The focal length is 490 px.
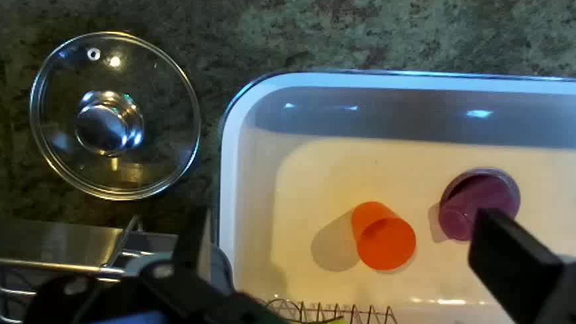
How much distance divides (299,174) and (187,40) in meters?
0.314

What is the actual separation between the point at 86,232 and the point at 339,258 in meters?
0.426

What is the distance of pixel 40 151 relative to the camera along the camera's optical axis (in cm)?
42.9

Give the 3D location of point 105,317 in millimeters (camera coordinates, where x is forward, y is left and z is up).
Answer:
(104, 40, -34)

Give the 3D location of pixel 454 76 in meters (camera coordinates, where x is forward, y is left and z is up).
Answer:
(0.442, -0.144, 0.075)

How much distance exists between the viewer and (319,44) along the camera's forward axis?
0.424 metres

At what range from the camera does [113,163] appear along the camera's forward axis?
443mm

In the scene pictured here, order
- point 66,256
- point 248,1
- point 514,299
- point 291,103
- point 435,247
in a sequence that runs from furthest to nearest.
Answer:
point 435,247, point 291,103, point 248,1, point 66,256, point 514,299

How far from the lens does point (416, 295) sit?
755 mm

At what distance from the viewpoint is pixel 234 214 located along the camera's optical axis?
485 millimetres

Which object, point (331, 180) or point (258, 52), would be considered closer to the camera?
point (258, 52)

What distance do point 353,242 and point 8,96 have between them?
492 mm

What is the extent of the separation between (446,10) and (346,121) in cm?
26.1

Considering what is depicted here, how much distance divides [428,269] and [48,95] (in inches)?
22.62

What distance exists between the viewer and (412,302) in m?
0.757

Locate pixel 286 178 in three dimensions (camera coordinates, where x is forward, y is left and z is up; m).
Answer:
(0.687, 0.003, -0.023)

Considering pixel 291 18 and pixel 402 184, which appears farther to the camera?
pixel 402 184

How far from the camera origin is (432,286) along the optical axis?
0.752 m

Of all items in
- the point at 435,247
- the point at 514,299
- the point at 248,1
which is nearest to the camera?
the point at 514,299

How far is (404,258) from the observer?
0.646 metres

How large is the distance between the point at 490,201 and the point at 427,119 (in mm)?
153

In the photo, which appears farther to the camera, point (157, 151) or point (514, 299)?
point (157, 151)

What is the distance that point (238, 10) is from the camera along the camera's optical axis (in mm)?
412
